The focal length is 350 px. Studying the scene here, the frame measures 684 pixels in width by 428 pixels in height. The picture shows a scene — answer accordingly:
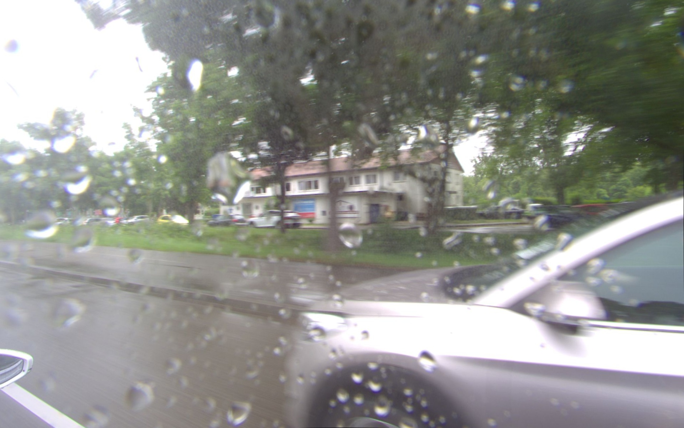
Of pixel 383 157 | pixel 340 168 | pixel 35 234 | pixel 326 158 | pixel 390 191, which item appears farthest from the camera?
pixel 340 168

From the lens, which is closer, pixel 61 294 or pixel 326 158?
pixel 61 294

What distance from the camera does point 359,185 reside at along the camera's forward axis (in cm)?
4398

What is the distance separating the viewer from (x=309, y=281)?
7151 millimetres

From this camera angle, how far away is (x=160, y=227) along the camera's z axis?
26131mm

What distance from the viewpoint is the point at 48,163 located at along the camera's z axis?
21.3 m

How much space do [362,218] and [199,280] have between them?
2720 centimetres

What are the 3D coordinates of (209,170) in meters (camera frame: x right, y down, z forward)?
(-10.39, -3.75, 27.33)

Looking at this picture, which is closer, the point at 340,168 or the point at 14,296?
the point at 14,296

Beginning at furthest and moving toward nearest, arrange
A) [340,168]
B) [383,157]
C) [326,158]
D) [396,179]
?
[340,168] > [396,179] > [383,157] > [326,158]

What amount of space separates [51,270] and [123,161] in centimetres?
2723

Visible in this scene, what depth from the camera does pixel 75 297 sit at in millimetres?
6834

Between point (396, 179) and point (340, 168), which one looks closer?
point (396, 179)

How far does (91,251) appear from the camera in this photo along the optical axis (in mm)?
13799

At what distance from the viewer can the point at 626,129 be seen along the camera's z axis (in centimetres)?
1437

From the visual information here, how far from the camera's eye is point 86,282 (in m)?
8.72

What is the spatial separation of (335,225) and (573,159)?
3832cm

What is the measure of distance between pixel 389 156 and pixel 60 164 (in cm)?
2659

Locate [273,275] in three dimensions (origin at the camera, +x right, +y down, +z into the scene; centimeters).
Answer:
(-157, 121, 798)

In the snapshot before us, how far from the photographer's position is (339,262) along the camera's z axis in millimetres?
9493

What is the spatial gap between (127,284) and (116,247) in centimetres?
828

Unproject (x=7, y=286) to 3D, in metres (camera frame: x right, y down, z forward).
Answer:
(-7.65, 1.45, 7.98)

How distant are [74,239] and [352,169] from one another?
18.1m
